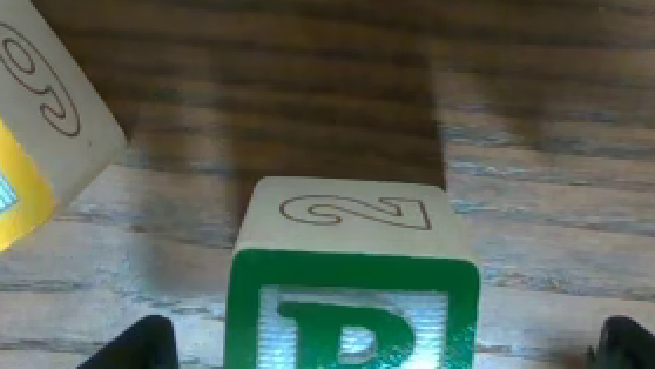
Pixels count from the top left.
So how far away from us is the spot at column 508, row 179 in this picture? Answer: approx. 121 mm
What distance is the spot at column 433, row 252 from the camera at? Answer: approx. 94 mm
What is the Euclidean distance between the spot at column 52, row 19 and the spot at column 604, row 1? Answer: approx. 83 mm
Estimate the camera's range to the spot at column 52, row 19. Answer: approx. 114 mm
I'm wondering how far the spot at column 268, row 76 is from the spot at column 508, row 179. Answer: approx. 41 mm
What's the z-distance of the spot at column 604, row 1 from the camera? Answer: approx. 112 mm
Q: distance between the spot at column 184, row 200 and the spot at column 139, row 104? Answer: approx. 17 mm
